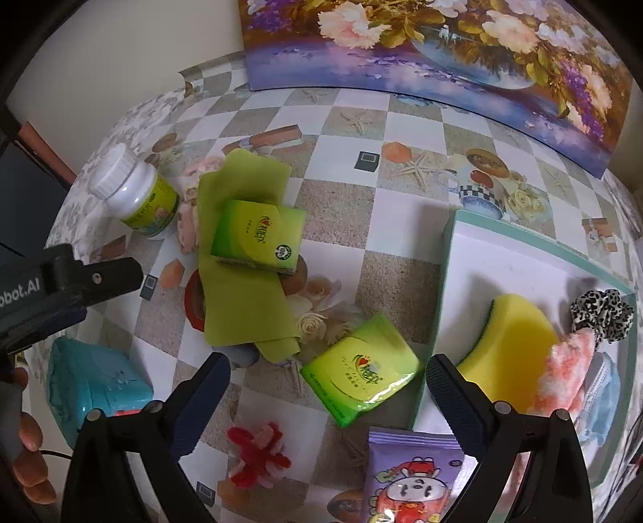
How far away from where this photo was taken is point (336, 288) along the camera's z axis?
0.18 metres

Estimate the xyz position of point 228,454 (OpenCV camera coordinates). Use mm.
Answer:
(-75, 133, 146)

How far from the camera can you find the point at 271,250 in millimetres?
162

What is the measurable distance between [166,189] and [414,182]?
8.87 inches

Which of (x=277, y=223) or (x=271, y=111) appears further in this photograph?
(x=271, y=111)

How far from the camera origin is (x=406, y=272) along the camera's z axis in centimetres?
17.4

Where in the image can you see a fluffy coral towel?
[563,374]

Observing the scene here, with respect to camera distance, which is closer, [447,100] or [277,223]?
[277,223]

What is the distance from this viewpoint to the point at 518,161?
193 millimetres

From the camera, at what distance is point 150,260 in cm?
20.5

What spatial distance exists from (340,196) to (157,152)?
0.29 m

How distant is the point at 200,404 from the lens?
7.6cm

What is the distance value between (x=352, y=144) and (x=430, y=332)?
18.7cm

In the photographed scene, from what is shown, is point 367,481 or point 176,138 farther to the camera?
point 176,138

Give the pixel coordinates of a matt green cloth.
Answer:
(241, 306)

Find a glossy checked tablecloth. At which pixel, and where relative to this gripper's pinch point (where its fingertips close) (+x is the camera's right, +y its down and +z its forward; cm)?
[406, 133], offset (8.4, -19.4, 8.5)

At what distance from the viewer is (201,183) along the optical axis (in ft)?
0.54

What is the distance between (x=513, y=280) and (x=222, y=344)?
0.23m

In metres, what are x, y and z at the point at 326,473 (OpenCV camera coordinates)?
(0.001, 0.135, 0.138)

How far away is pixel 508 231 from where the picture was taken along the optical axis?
0.15 metres
